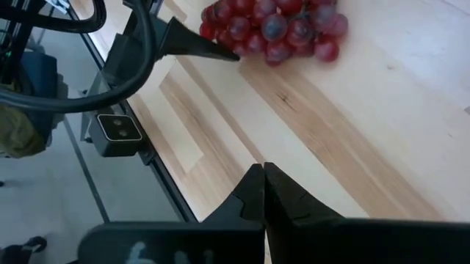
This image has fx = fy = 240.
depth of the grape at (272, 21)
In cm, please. 18.5 cm
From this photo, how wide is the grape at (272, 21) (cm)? 2.0 cm
